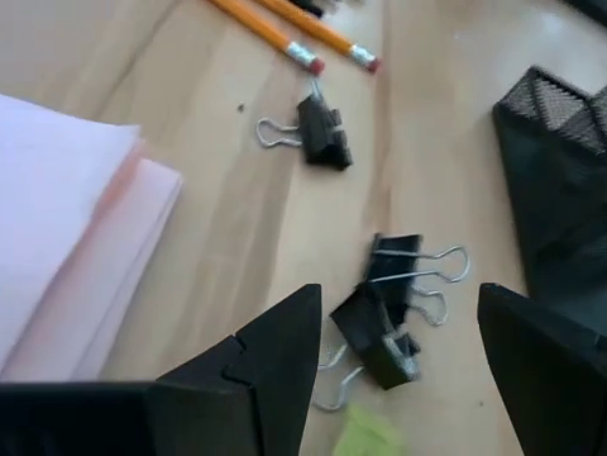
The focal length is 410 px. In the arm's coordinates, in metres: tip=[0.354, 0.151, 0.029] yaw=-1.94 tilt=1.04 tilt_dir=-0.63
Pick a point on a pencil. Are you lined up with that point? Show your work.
Pencil: pixel (300, 56)
Where the gripper would land if lowered straight down: (352, 339)
Gap right in the image ≈ -0.031 m
Gap up in the image ≈ 0.146 m
Image right, in the arm's axes = (cos(yaw), sin(yaw)) = (cos(-1.94), sin(-1.94)) = (-0.361, -0.933)
Image up, in the arm's axes = (-sin(yaw), cos(yaw)) = (0.933, -0.361)
Move = gap right · image right + gap up · image up = -0.031 · (-0.361, -0.933) + 0.146 · (0.933, -0.361) = (0.147, -0.024) m
Goal = tip + move = (0.354, 0.151) + (0.147, -0.024) = (0.501, 0.127) m
Length of the move = √(0.147² + (-0.024)²) = 0.149 m
Lined up (within 0.02 m)? 0.149 ≥ 0.02, so no
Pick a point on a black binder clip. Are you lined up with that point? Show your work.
Black binder clip: pixel (320, 131)
Where the gripper would land if lowered straight down: (352, 339)
Gap right in the image ≈ -0.017 m
Gap up in the image ≈ 0.090 m
Image right, in the arm's axes = (cos(yaw), sin(yaw)) = (cos(-1.94), sin(-1.94)) = (-0.361, -0.933)
Image up, in the arm's axes = (-sin(yaw), cos(yaw)) = (0.933, -0.361)
Move = gap right · image right + gap up · image up = -0.017 · (-0.361, -0.933) + 0.090 · (0.933, -0.361) = (0.090, -0.017) m
Goal = tip + move = (0.354, 0.151) + (0.090, -0.017) = (0.444, 0.134) m
Length of the move = √(0.090² + (-0.017)²) = 0.092 m
Lined up (within 0.02 m)? 0.092 ≥ 0.02, so no
